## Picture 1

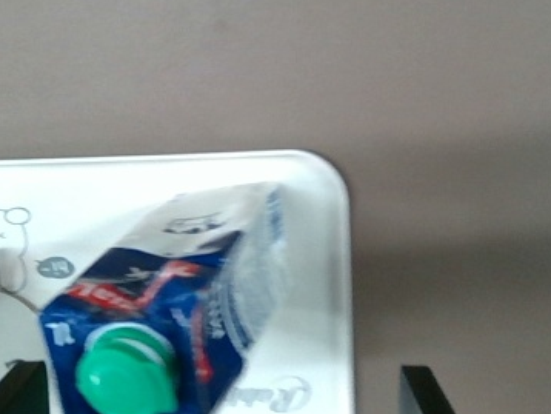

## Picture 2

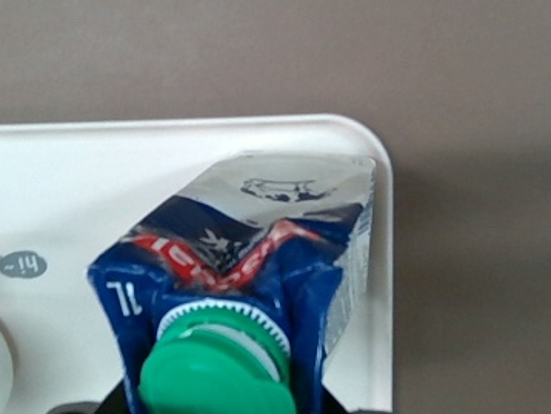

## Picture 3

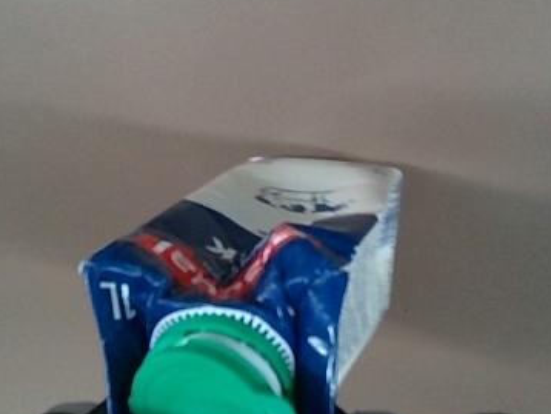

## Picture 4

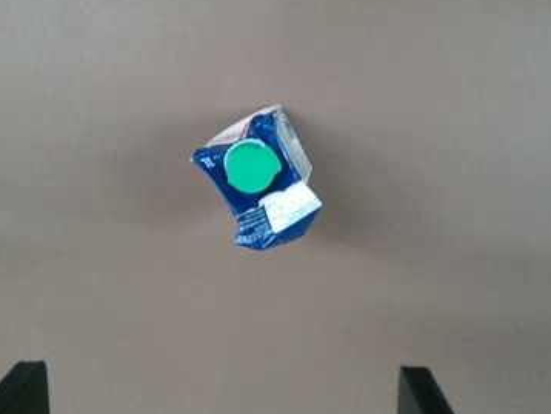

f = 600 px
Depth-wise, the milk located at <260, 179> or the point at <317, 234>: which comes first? the milk located at <260, 179>
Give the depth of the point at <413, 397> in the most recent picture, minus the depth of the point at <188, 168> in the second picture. -18.5 cm
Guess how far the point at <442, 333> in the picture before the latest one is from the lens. 35.4 cm
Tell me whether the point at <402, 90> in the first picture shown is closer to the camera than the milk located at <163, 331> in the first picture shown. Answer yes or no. no
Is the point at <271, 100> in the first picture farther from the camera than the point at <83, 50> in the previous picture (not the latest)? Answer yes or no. yes
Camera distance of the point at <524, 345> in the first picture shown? 39.4 cm
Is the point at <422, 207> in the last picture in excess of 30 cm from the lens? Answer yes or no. yes
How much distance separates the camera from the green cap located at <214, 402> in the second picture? 10.0 cm
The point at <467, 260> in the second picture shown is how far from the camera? 32.7 cm
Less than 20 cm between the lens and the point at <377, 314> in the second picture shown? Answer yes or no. no
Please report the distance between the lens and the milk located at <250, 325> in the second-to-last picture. 10.1 cm
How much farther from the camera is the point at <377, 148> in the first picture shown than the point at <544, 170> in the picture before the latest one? 6.3 cm
